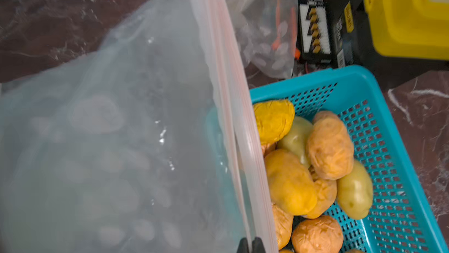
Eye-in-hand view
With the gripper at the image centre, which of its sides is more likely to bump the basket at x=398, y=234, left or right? right
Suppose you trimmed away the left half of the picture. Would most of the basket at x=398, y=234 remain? yes
